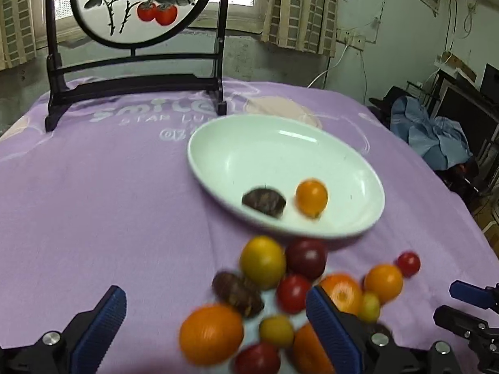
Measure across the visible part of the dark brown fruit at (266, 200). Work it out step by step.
True size ≈ 3.9 cm
Endpoints: (247, 192), (284, 208)
Apparent size = sqrt((284 - 247)^2 + (208 - 192)^2) = 40 px
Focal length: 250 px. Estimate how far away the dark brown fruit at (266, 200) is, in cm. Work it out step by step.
Depth = focal length * true size / apparent size = 250 * 3.9 / 40 = 24.4 cm
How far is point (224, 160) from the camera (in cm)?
31.1
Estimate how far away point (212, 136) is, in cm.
32.2
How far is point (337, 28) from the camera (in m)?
0.821
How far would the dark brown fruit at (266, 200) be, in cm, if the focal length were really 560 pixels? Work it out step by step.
Depth = focal length * true size / apparent size = 560 * 3.9 / 40 = 54.6 cm
